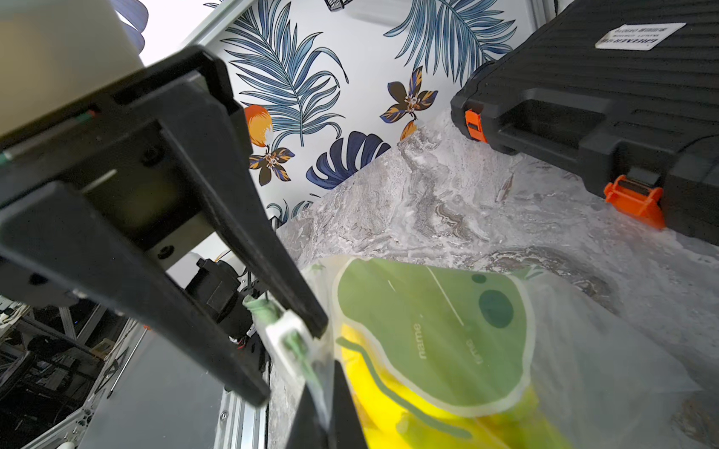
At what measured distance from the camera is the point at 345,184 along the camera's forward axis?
2.216 ft

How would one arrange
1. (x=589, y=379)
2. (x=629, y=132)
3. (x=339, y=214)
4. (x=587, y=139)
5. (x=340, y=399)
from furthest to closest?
1. (x=339, y=214)
2. (x=587, y=139)
3. (x=629, y=132)
4. (x=589, y=379)
5. (x=340, y=399)

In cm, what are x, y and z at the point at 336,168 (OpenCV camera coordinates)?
(-6.5, -13.8, 74.4)

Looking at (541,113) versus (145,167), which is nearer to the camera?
(145,167)

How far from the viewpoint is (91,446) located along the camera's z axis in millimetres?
525

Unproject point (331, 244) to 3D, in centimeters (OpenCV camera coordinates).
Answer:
(-5.7, 3.5, 55.1)

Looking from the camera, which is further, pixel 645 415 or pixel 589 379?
pixel 589 379

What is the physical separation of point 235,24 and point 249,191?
0.621 meters

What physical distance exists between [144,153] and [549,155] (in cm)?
40.4

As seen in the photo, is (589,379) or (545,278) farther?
(545,278)

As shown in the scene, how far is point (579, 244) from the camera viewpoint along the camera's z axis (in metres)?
0.324

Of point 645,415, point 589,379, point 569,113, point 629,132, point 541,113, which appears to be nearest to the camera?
point 645,415

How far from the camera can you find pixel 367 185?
61.7 centimetres

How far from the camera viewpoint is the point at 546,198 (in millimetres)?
378

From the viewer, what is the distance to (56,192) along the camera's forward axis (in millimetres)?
65

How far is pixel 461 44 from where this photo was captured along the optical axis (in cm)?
65.3

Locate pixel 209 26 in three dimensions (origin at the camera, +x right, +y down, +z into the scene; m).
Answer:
(-0.295, -0.362, 0.519)

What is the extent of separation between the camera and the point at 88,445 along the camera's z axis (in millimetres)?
534

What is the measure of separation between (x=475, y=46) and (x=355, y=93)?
0.282 meters

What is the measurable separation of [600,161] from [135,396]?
33.18 inches

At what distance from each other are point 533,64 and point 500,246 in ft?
0.871

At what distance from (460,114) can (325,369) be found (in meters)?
0.487

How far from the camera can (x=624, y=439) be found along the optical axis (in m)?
0.226
